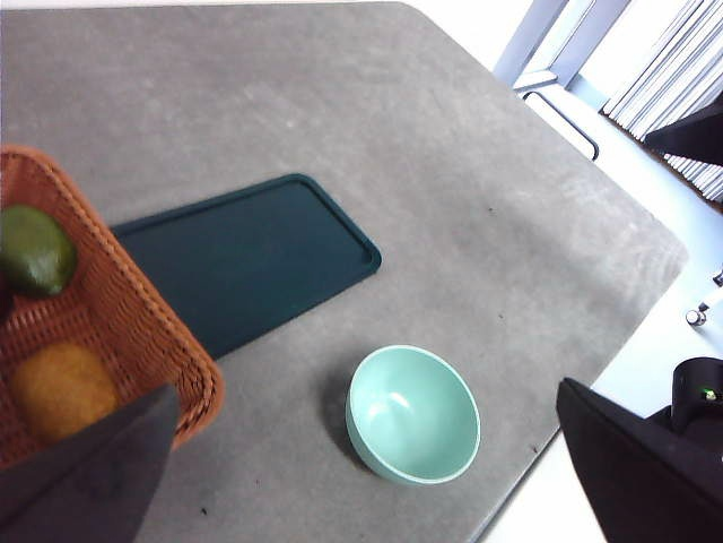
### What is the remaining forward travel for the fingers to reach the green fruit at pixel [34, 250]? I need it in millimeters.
That'd be 255 mm.

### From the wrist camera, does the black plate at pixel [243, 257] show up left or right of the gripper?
The black plate at pixel [243, 257]? left.

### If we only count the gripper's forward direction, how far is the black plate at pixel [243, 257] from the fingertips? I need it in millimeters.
388 mm along the approach axis.

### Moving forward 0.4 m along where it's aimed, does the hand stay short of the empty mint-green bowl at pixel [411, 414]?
No

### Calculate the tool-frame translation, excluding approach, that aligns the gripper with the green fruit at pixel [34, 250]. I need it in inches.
In gripper coordinates, pointing the fingers straight at the green fruit at pixel [34, 250] calls for a shift of 10 in left and 2 in down.

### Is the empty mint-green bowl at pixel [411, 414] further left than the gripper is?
No

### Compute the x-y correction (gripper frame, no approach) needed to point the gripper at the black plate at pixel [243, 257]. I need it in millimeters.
The sideways and vertical offset from the gripper's axis to the black plate at pixel [243, 257] is 130 mm left and 97 mm down.

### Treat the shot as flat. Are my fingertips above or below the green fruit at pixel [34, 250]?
The fingertips appear below the green fruit at pixel [34, 250] in the shot.

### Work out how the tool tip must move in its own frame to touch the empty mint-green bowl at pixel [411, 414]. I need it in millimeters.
Move 37 mm right, 218 mm down and 293 mm forward.

